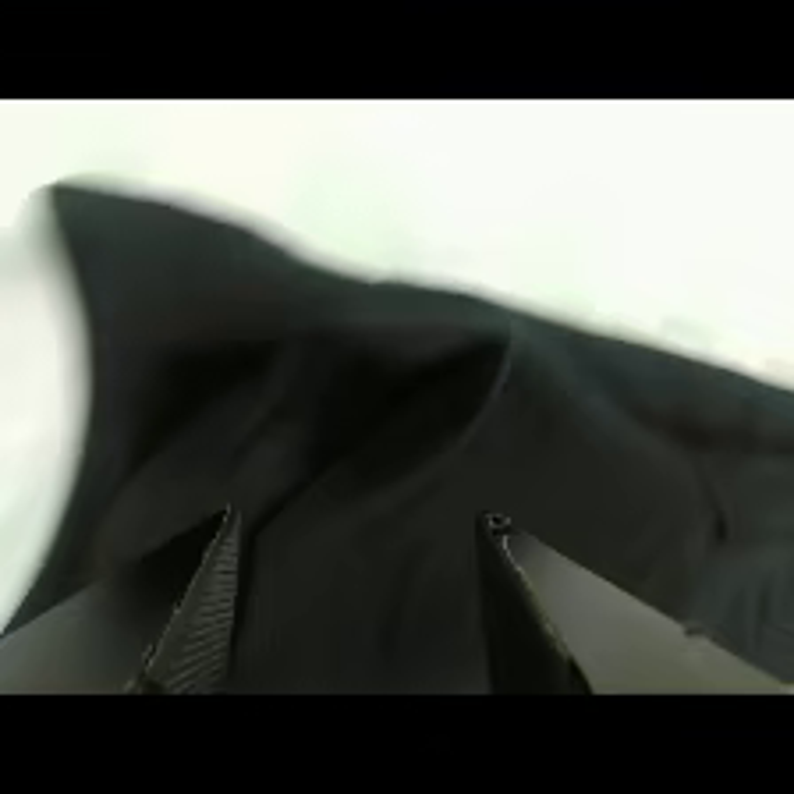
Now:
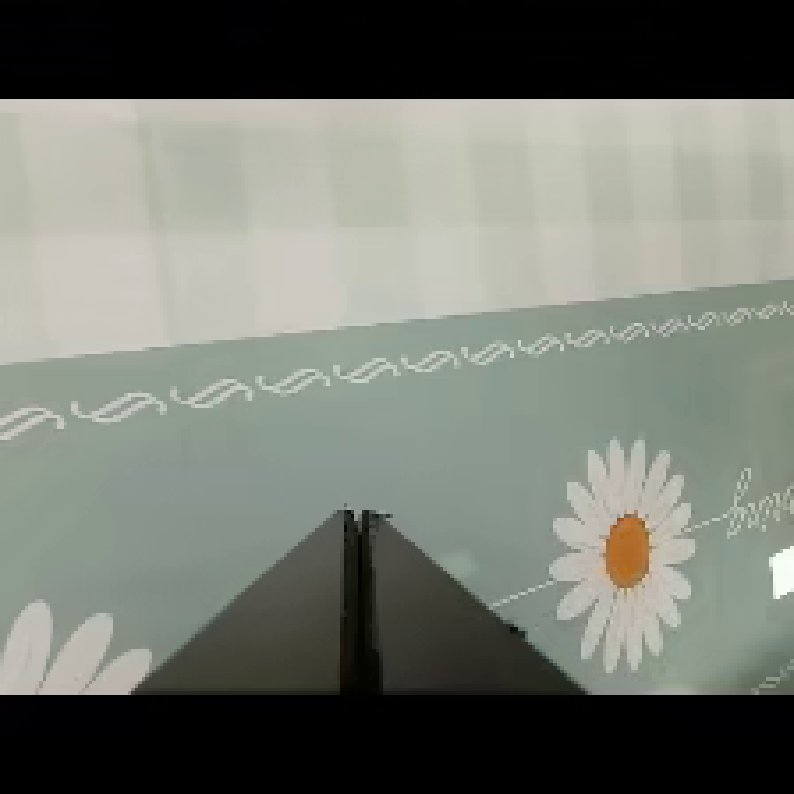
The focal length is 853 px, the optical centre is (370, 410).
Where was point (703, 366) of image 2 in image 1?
out of view
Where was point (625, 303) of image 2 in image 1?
out of view
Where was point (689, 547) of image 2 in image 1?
out of view
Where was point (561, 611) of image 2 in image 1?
out of view
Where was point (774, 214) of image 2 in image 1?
out of view
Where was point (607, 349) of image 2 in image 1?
out of view
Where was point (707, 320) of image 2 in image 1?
out of view
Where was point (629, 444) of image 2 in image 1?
out of view
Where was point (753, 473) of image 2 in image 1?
out of view
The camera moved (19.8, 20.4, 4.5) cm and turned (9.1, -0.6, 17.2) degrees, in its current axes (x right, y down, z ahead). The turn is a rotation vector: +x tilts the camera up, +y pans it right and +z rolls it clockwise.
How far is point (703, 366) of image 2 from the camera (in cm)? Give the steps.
Match in image 1: out of view, so can't triangulate
Estimated depth ≈ 49.4 cm
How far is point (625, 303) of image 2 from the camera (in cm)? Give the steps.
Match in image 1: out of view, so can't triangulate
Estimated depth ≈ 45.0 cm
